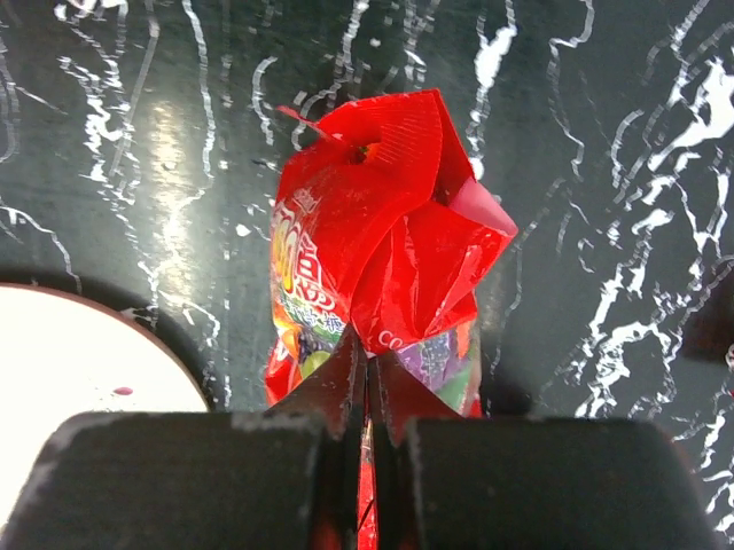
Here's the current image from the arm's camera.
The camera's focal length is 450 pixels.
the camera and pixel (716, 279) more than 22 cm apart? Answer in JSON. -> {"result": true}
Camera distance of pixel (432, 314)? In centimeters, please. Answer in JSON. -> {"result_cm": 11.6}
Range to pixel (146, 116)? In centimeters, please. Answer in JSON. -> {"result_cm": 21.7}
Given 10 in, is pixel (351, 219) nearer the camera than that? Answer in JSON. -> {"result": true}
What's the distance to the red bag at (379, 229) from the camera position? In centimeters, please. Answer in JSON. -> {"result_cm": 11.5}
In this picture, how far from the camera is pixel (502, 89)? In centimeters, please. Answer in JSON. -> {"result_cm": 22.5}
